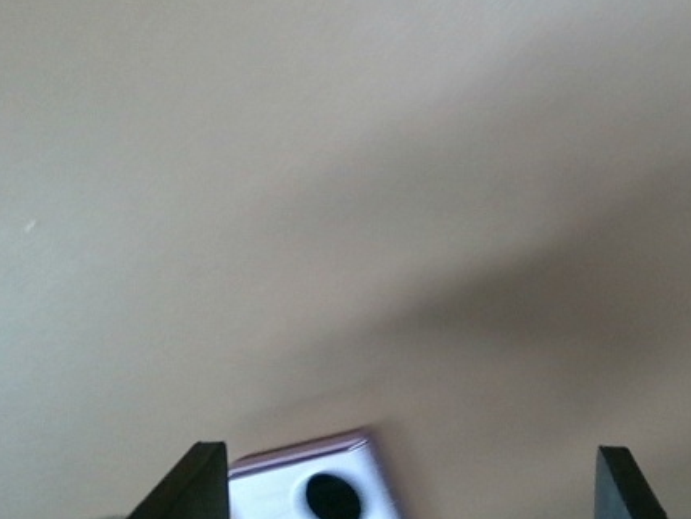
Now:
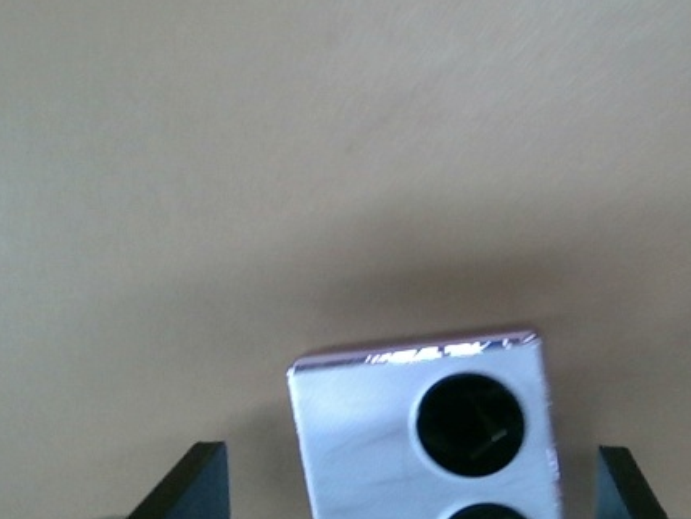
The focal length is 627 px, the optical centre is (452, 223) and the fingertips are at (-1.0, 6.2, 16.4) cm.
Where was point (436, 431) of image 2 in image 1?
[321, 501]
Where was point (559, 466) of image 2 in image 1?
[396, 517]
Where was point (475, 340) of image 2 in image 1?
[323, 450]
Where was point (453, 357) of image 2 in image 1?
[311, 463]
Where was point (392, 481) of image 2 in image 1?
out of view
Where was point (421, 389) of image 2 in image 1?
[296, 484]
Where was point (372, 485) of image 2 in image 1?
out of view
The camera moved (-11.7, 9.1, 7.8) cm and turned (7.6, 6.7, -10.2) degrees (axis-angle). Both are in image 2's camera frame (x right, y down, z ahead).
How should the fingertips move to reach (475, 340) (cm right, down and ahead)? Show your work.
Match in image 1: (323, 450)
Lens distortion: small
Without the rotation = (323, 450) rotated by (-7.6, -6.7, 10.2) degrees = (184, 523)
Disparity in x = 184 - 475 = -291 px
Pixels from centre = 184 - 452 = -268 px
Depth = (focal length * move right - pixels from centre * move ahead) / disparity = (627 * (-11.7) - (-268) * 7.8) / (-291) = (-7335.9 - (-2090.4)) / (-291) = -5245.5 / (-291) = 18.0 cm
Right of the camera = (x - centre x) * depth / focal length = (475 - 452) * 18.0 / 627 = 0.7 cm
Down from the camera = (y - centre y) * depth / focal length = (340 - 223) * 18.0 / 627 = 3.4 cm
Offset = (right, down, depth) - fingertips = (0.7, 3.4, 18.0) - (-1.0, 6.2, 16.4) = (1.7, -2.8, 1.6) cm
Between the fingers? no
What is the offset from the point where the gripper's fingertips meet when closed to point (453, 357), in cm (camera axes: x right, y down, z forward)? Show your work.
Match in image 1: (311, 463)
Lens distortion: small
Without the rotation = (311, 463) rotated by (-7.6, -6.7, 10.2) degrees = (167, 536)
Disparity in x = 167 - 453 = -286 px
Pixels from centre = 167 - 452 = -285 px
Depth = (focal length * move right - pixels from centre * move ahead) / disparity = (627 * (-11.7) - (-285) * 7.8) / (-286) = (-7335.9 - (-2223)) / (-286) = -5112.9 / (-286) = 17.9 cm
Right of the camera = (x - centre x) * depth / focal length = (453 - 452) * 17.9 / 627 = 0.0 cm
Down from the camera = (y - centre y) * depth / focal length = (357 - 223) * 17.9 / 627 = 3.8 cm
Offset = (right, down, depth) - fingertips = (0.0, 3.8, 17.9) - (-1.0, 6.2, 16.4) = (1.0, -2.4, 1.5) cm
Between the fingers? no
